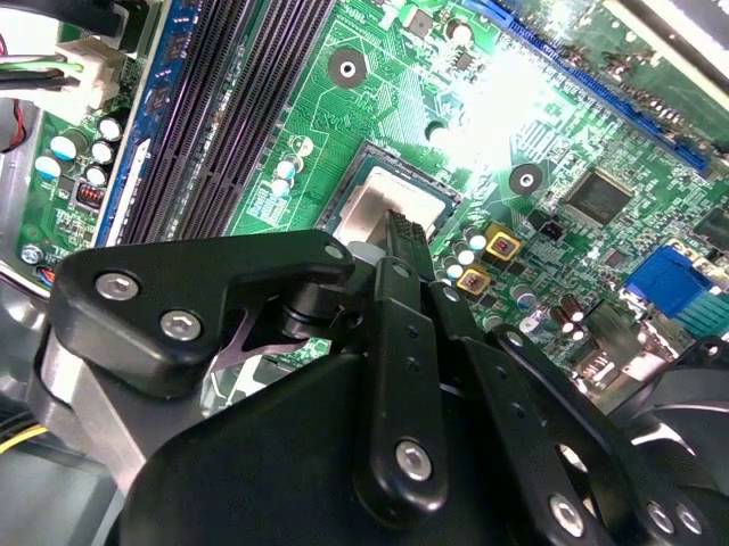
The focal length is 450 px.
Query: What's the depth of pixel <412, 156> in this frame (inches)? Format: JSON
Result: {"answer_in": 6.3}
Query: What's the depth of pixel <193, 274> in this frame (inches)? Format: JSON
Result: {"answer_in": 3.2}
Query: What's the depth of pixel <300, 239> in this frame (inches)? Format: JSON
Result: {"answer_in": 4.4}
